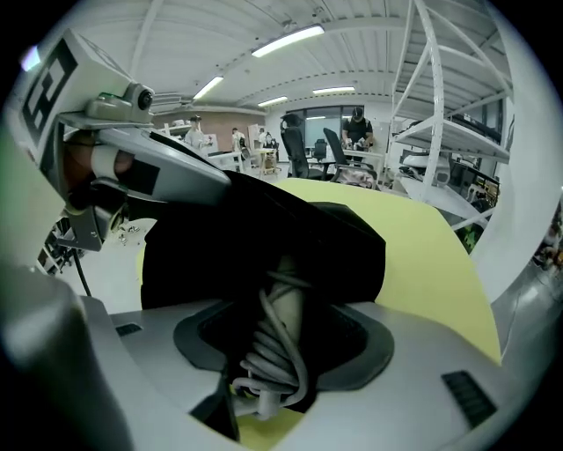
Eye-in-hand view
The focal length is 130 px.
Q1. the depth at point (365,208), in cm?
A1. 32.1

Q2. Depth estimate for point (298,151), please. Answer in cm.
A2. 134.7

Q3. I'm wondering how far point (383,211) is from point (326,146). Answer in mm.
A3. 5660

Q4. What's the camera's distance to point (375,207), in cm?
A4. 32.2

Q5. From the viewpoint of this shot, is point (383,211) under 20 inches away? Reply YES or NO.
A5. YES

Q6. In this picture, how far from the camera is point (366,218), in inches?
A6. 11.1

